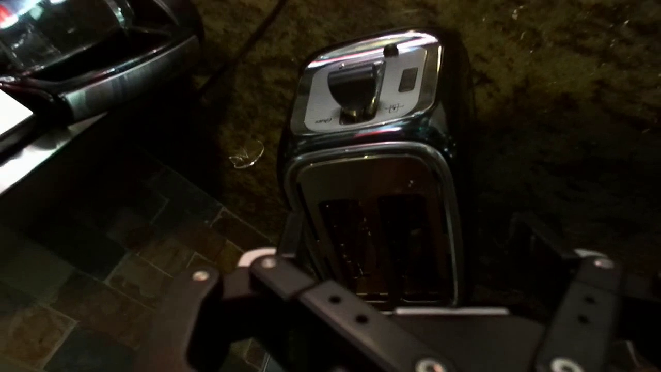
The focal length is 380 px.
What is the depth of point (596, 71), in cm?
37.6
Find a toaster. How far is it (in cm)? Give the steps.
Pixel: (375, 149)
Edge pixels: (278, 168), (470, 168)
Size in pixels = 470 − 278 = 192 px
Real size ≈ 14.4 cm
Distance = focal length × real size / size in pixels = 380 × 14.4 / 192 = 28.5 cm
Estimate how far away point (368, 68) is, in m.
0.284
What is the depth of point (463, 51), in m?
0.352
